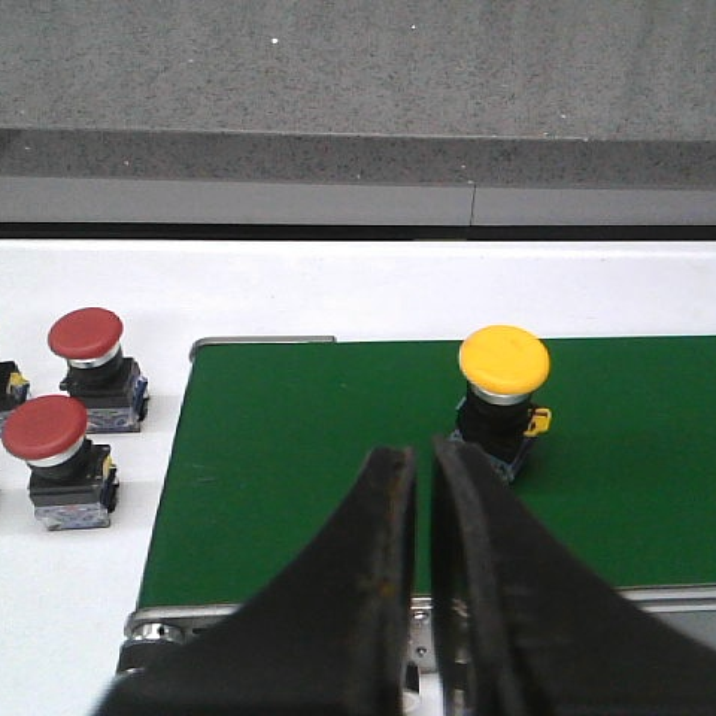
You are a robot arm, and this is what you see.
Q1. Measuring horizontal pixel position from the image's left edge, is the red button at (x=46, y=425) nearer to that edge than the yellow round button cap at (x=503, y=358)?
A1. yes

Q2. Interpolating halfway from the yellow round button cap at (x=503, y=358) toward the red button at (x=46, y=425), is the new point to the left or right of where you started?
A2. left

